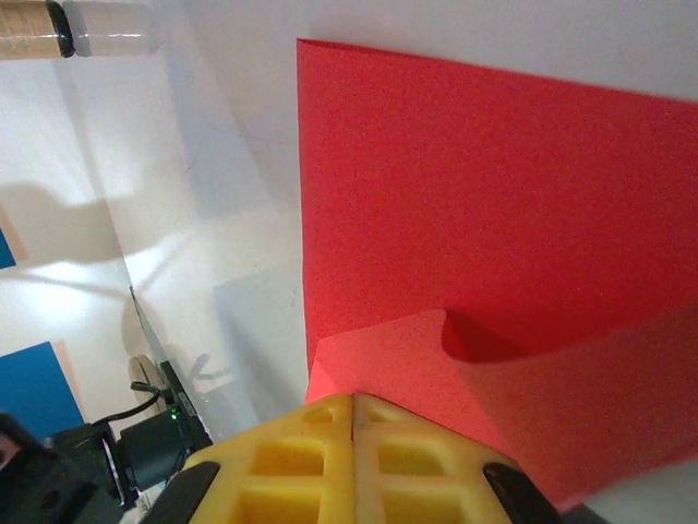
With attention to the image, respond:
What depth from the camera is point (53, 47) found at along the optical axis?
14.47 inches

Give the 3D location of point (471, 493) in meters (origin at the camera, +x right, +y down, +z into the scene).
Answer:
(0.017, 0.031, 0.057)

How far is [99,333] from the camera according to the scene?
666 millimetres

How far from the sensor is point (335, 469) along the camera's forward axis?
0.06 m

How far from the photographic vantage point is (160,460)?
401mm

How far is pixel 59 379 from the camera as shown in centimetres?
64.8

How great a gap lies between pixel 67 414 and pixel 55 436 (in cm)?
34.5

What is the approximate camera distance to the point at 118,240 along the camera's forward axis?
635 mm

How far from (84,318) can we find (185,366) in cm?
35.7

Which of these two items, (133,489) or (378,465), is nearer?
(378,465)

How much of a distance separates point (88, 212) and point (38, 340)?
201 mm

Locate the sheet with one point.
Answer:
(491, 195)

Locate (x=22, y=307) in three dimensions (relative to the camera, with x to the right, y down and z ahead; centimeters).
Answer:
(-45.2, 6.3, 59.1)

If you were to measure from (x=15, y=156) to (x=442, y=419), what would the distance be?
656 millimetres

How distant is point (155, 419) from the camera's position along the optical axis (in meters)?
0.42

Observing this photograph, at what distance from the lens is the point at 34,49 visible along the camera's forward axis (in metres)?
0.36

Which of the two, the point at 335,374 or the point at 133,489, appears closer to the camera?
the point at 335,374

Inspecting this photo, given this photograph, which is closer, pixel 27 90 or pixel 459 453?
pixel 459 453
